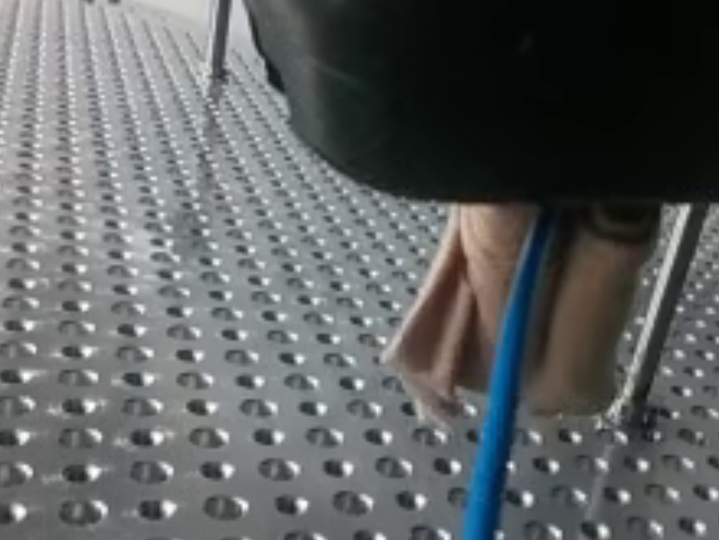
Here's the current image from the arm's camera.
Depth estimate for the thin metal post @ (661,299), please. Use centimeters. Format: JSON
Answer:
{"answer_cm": 28.0}
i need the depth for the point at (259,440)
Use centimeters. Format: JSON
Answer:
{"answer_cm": 25.9}
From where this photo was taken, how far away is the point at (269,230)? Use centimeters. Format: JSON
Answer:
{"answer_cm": 39.6}
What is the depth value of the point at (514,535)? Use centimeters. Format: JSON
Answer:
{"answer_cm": 23.0}
